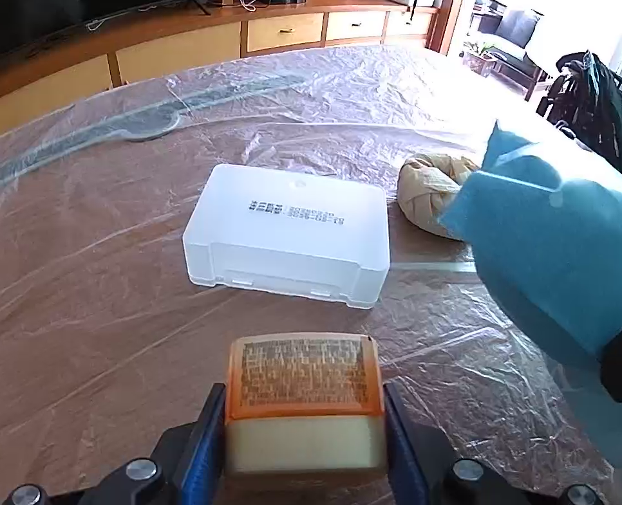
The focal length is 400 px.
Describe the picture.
A gripper holds a cream and orange block with a patterned face over a plastic-covered table, with a translucent white box, a beige wad and a blue item nearby and a wooden cabinet behind.
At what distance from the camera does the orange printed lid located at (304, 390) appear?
Looking through the camera, the orange printed lid located at (304, 390) is about 9.2 cm away.
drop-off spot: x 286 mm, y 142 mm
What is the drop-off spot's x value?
286 mm
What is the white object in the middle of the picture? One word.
Box
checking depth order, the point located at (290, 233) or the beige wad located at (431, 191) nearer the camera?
Comparing the point located at (290, 233) with the beige wad located at (431, 191), the nearer to the camera is the point located at (290, 233).
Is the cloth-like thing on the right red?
No, it's blue.
